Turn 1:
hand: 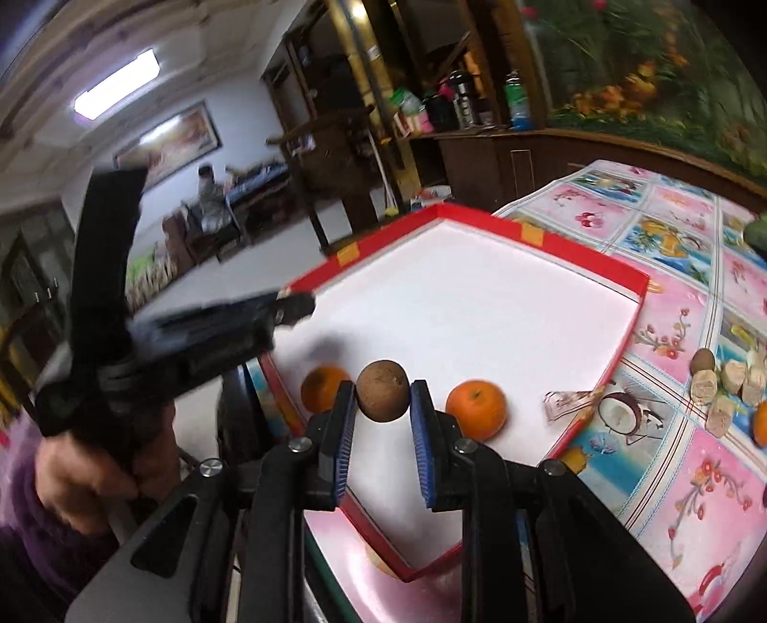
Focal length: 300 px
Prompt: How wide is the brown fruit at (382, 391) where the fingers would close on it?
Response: roughly 2.0 centimeters

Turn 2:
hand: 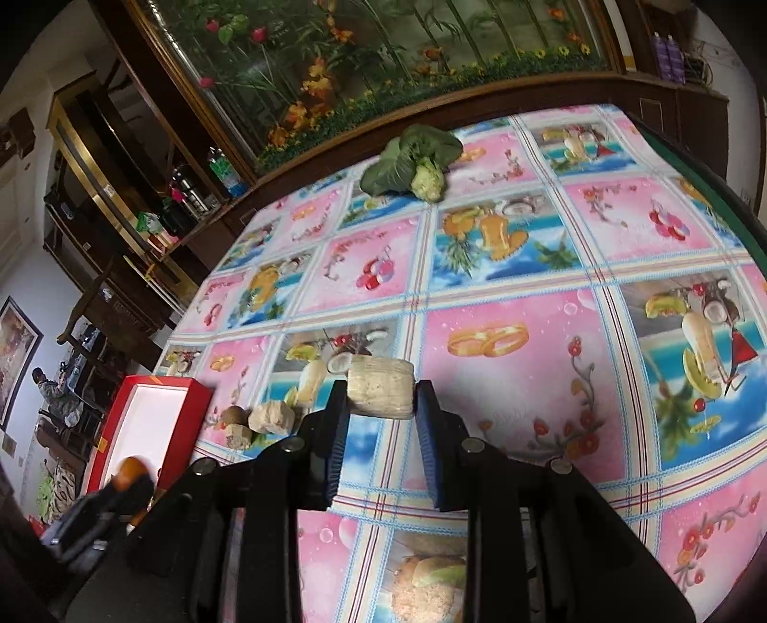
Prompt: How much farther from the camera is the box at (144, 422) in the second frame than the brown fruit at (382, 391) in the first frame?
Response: 18.5 centimeters

